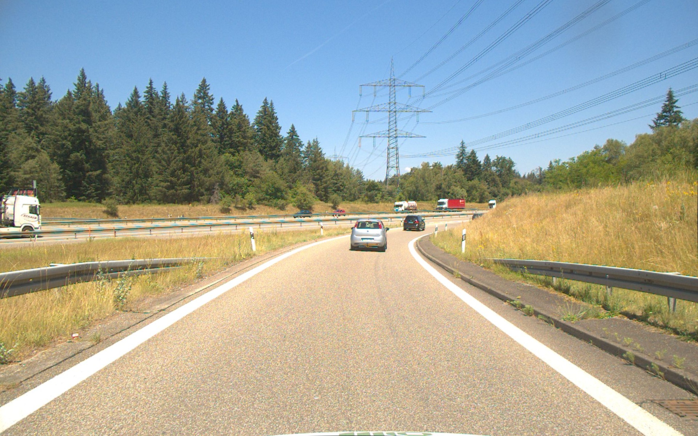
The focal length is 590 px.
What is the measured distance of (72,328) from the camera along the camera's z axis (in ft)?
24.1

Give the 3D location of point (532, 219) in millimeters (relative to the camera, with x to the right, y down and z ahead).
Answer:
(8096, 213, 26772)

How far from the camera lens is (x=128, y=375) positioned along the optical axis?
5656mm

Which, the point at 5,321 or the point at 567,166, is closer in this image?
the point at 5,321

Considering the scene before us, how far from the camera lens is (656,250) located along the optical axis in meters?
13.9

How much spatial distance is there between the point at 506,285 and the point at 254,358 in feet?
26.3

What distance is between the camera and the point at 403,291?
499 inches

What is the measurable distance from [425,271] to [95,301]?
1092cm

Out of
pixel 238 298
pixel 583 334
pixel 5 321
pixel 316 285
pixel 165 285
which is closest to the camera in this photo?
pixel 5 321

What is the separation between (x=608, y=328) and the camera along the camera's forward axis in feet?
24.7

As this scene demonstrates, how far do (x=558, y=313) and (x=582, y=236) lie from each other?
26.0 ft

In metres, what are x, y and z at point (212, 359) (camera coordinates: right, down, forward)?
(-1.54, 1.50, 6.36)

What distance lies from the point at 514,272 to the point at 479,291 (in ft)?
6.29

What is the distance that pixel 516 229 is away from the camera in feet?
86.0

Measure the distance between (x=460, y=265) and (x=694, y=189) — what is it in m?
6.97

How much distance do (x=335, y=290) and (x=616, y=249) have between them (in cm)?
724

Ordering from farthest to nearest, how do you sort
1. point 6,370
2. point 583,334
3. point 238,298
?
point 238,298, point 583,334, point 6,370

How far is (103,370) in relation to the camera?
19.1 feet

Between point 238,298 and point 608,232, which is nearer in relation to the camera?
point 238,298

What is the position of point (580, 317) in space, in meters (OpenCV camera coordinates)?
(3.40, 1.48, 8.86)

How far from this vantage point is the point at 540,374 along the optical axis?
6025mm

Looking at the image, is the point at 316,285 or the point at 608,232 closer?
the point at 316,285

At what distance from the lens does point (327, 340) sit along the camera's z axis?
7.54 metres
